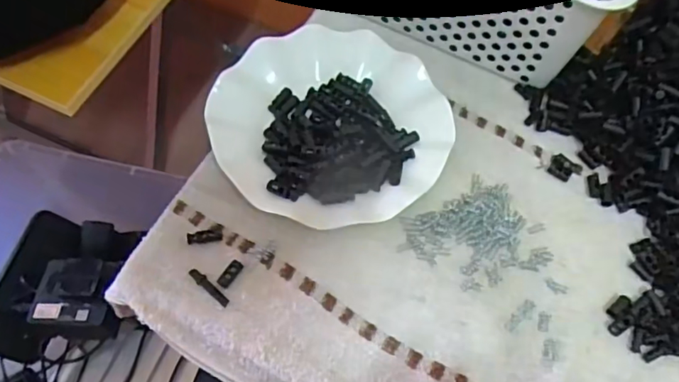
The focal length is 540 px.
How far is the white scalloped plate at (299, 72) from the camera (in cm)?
42.7
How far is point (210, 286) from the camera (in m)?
0.37
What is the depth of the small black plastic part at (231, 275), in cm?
37.5
